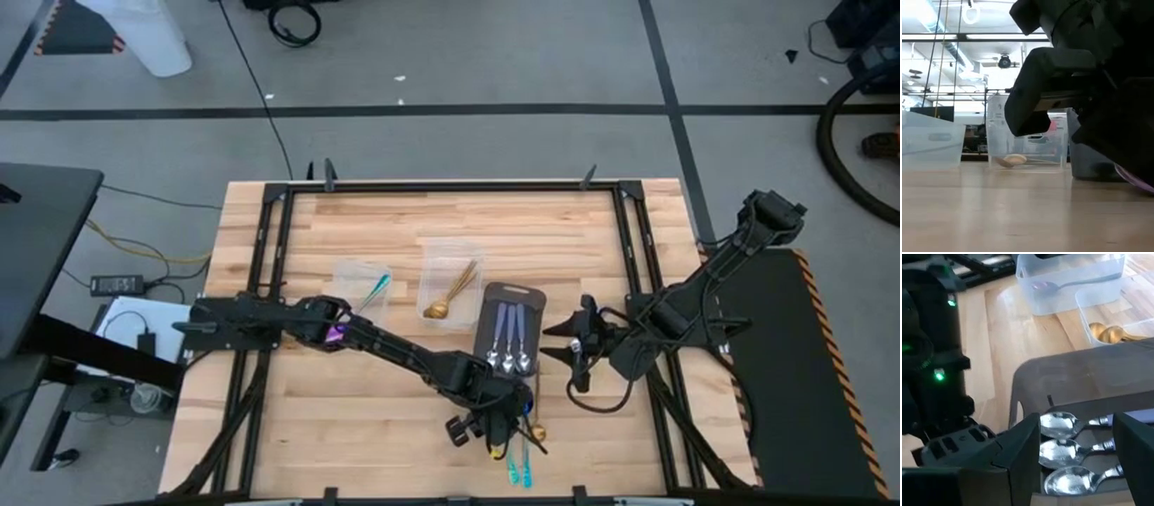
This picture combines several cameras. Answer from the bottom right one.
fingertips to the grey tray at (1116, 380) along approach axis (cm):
15.6
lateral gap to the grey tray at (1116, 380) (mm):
right by 58
